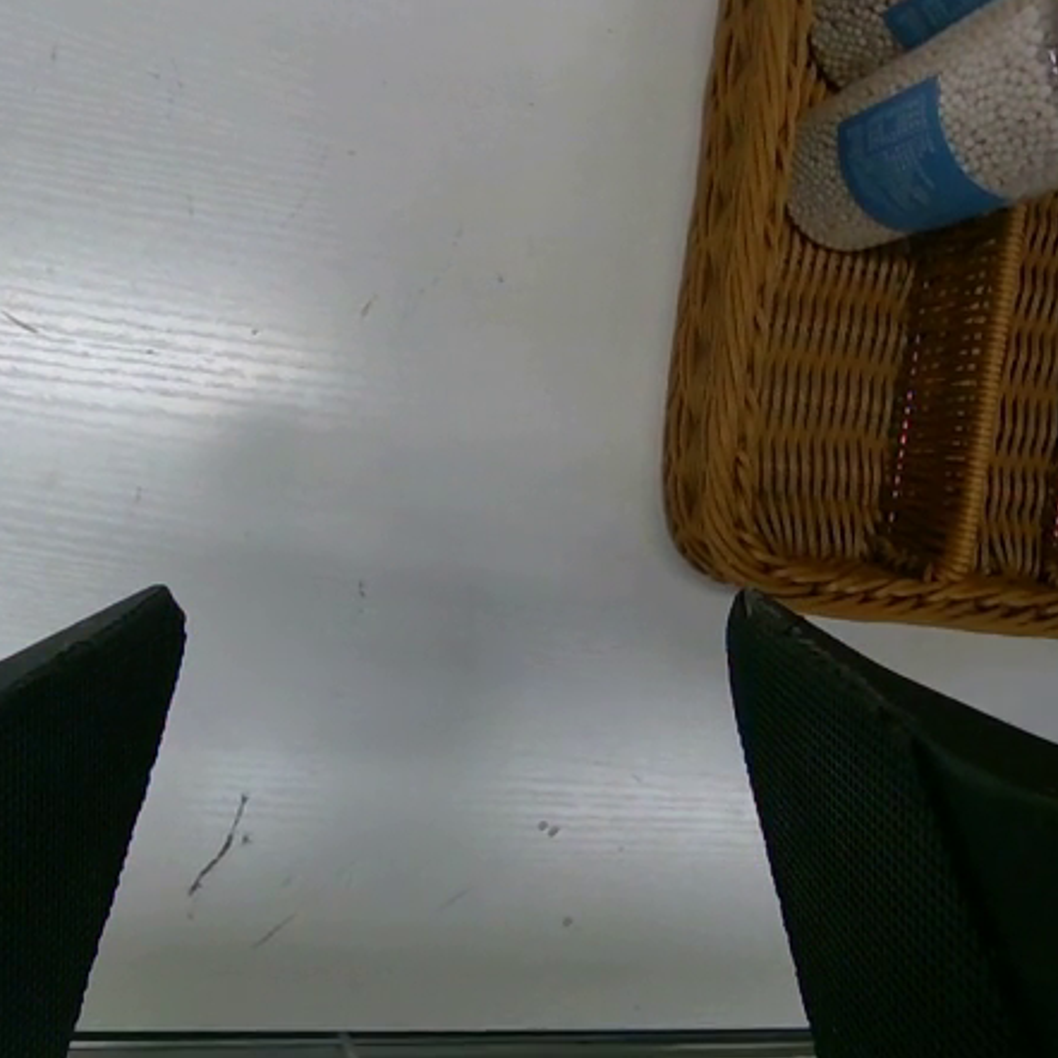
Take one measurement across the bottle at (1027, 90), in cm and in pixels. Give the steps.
True size ≈ 5.4 cm
Edges: (1001, 0), (1057, 188)
Apparent size = sqrt((1057 - 1001)^2 + (188 - 0)^2) = 196 px
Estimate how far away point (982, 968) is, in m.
0.070
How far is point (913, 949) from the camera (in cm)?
8.1
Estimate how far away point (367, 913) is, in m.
0.353
